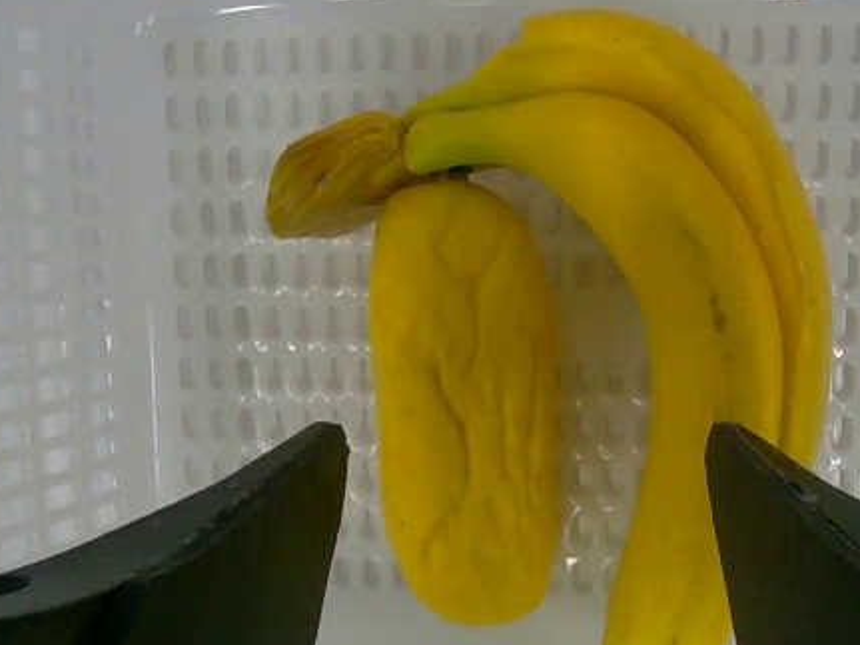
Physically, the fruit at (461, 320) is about 111 millimetres in length.
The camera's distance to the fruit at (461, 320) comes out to 182 millimetres.
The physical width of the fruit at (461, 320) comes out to 43 millimetres.
